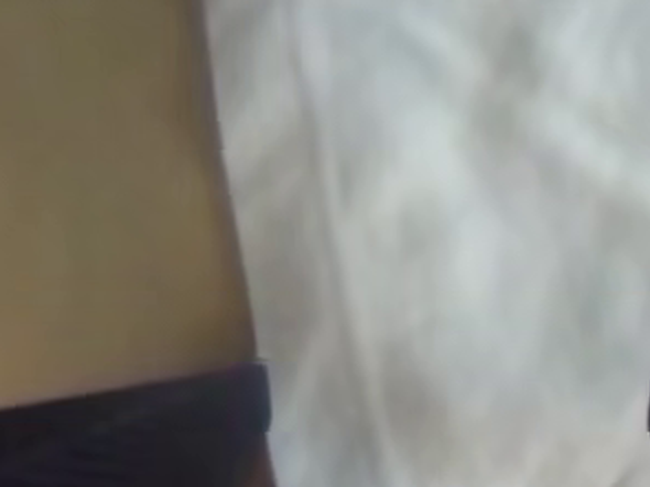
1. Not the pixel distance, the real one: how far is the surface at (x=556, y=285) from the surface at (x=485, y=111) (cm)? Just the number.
4.4
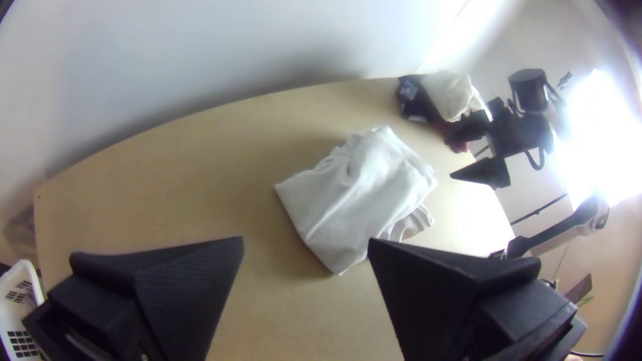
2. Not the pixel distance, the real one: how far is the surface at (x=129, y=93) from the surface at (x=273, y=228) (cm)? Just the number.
43.8
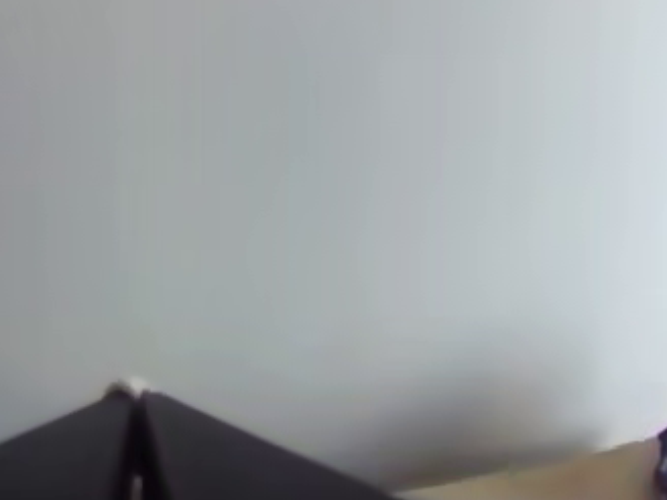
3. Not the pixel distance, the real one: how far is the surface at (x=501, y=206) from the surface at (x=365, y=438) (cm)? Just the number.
32.8
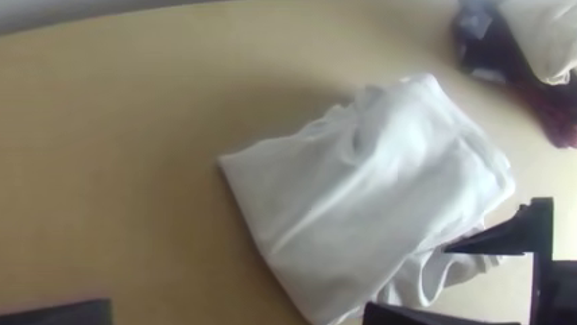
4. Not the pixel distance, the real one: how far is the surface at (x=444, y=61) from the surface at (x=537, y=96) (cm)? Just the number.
18.4
